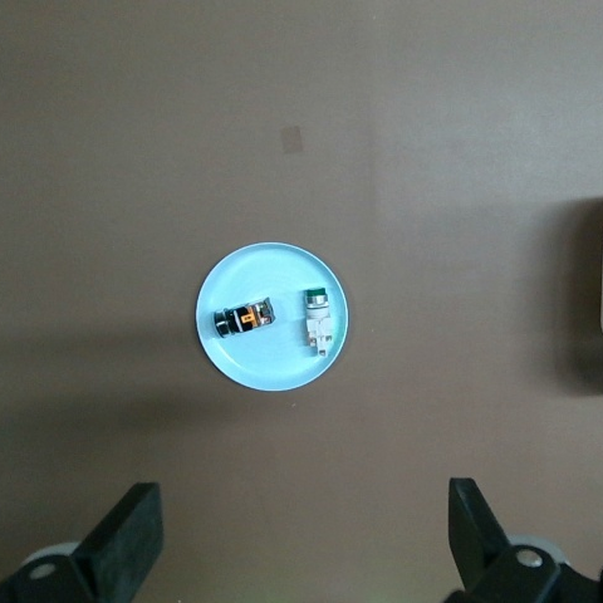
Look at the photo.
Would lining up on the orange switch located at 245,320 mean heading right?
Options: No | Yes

No

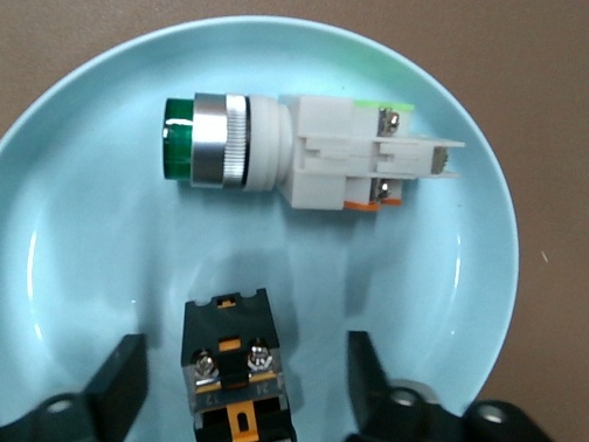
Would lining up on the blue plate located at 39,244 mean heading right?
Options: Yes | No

No

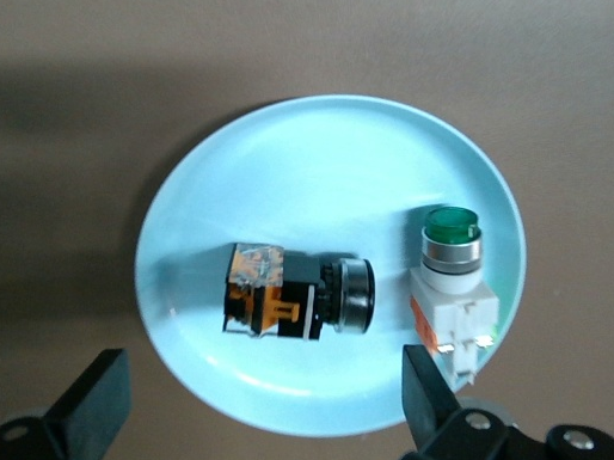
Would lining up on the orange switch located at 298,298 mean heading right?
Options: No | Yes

Yes

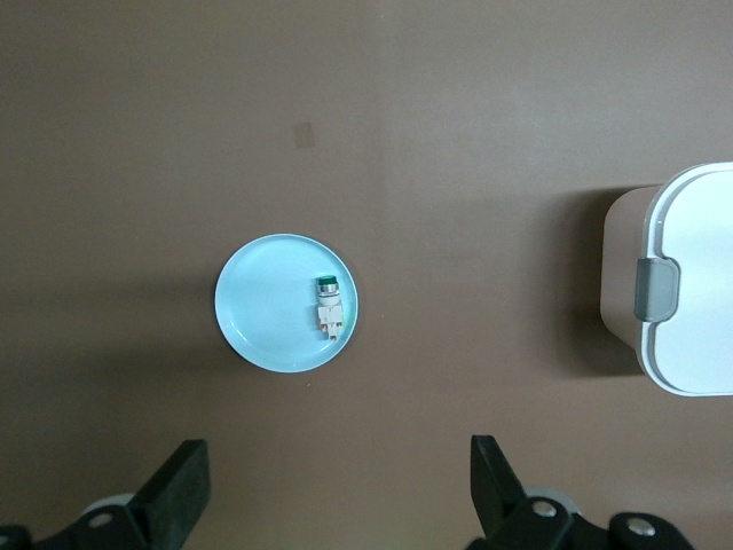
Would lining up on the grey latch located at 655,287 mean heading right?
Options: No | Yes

Yes

